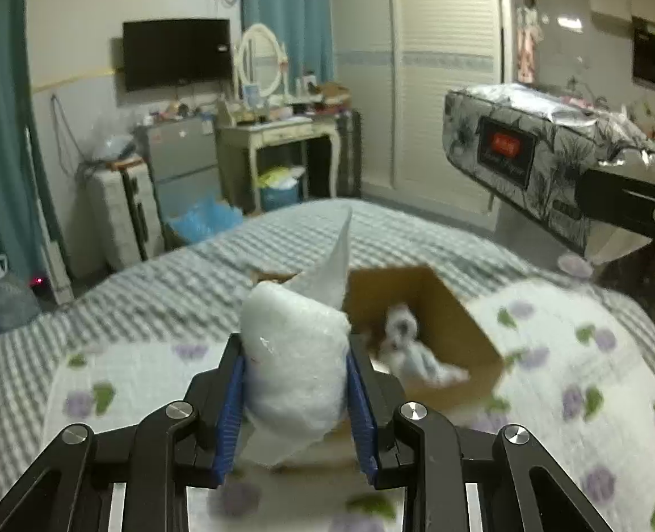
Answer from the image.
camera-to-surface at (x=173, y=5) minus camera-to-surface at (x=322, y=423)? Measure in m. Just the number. 1.45
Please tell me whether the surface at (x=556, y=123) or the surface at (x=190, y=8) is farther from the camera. surface at (x=190, y=8)
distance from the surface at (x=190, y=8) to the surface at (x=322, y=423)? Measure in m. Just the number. 2.40
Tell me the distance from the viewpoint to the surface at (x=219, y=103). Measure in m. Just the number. 1.99
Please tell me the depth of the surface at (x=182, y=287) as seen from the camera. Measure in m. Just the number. 0.49
